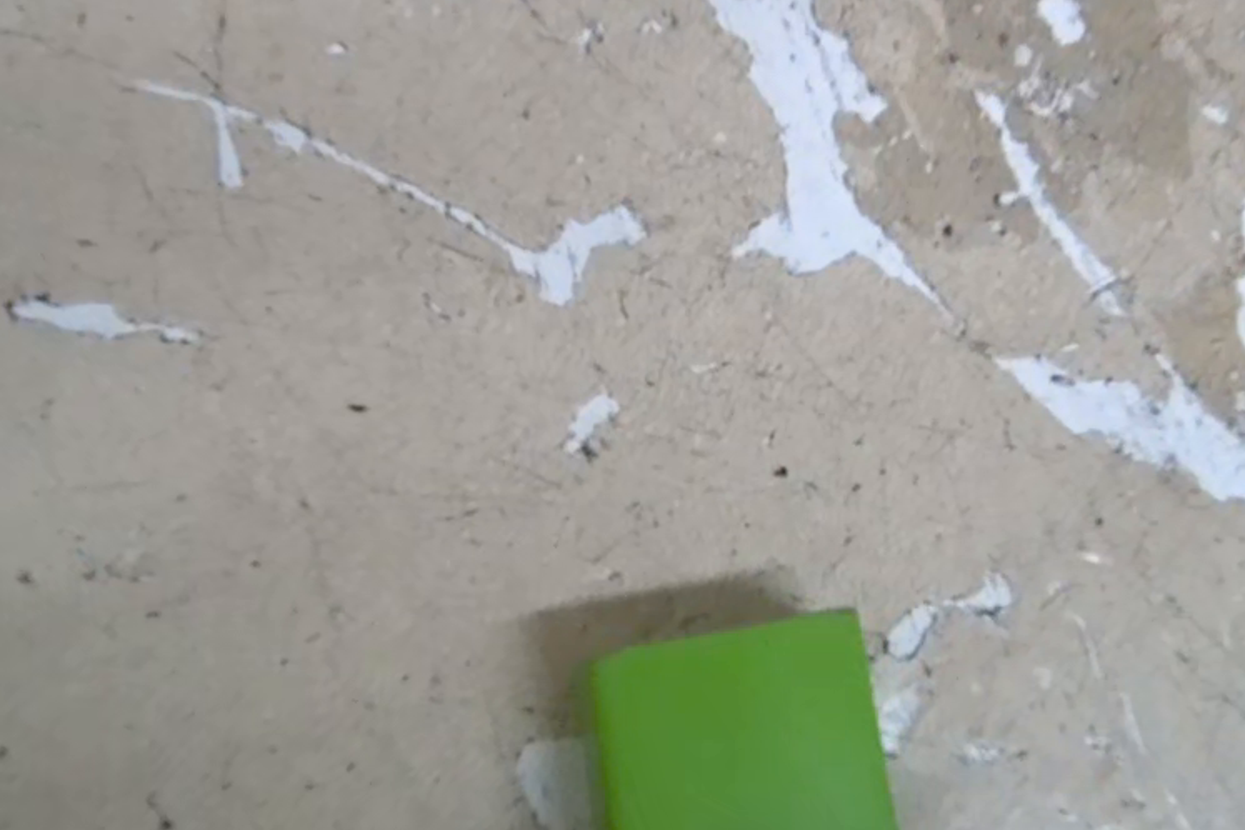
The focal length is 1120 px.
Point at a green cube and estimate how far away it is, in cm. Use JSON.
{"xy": [749, 790], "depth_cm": 11.2}
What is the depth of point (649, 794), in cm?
11.0
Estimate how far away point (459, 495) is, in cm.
12.7
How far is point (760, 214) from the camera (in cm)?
14.4
